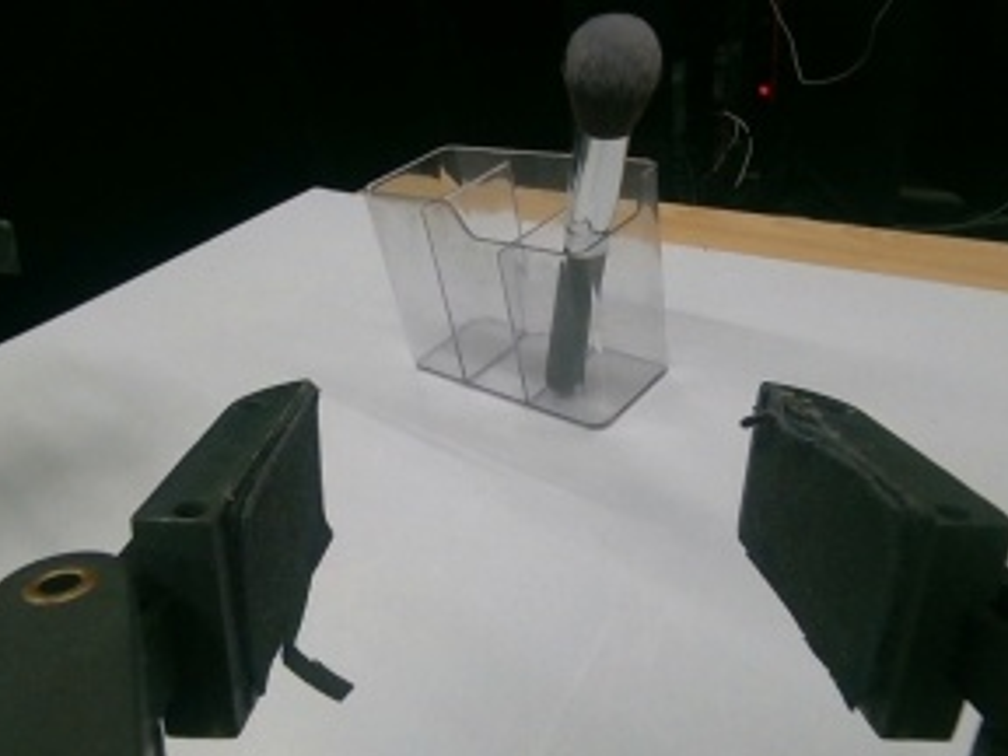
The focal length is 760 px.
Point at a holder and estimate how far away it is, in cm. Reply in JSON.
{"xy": [533, 323], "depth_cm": 32.6}
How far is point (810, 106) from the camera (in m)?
1.607
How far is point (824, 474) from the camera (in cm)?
8.3
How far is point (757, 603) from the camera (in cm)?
25.0
